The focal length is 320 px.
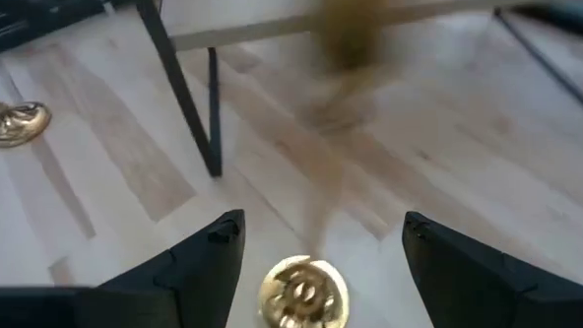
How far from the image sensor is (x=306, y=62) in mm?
411

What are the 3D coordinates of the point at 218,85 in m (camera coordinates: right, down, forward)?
(-0.090, -0.097, 0.397)

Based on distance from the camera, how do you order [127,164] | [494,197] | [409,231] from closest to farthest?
[409,231] → [494,197] → [127,164]

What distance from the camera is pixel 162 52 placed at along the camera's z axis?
0.637 feet

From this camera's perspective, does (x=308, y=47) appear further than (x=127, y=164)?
Yes

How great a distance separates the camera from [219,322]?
8.2cm

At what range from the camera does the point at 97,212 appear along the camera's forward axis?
0.300 m

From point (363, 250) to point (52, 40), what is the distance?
0.537 metres

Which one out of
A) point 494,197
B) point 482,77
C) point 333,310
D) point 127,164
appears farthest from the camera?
point 482,77

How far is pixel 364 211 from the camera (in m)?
0.281

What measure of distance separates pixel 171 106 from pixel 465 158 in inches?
12.76

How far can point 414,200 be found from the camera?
0.285 m

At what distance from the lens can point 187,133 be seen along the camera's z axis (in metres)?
0.351

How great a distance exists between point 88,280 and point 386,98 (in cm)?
34.2

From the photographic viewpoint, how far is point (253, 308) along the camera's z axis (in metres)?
0.240

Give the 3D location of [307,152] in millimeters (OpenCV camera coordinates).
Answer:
(17, -12, 326)

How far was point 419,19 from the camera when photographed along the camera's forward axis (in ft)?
0.696

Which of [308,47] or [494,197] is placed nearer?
[494,197]

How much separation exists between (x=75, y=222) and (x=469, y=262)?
0.332 meters

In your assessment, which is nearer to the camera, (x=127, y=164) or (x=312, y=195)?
(x=312, y=195)

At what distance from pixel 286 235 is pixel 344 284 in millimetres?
63

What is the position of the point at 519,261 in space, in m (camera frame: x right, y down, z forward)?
(0.051, 0.022, 0.069)

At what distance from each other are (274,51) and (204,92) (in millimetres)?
111
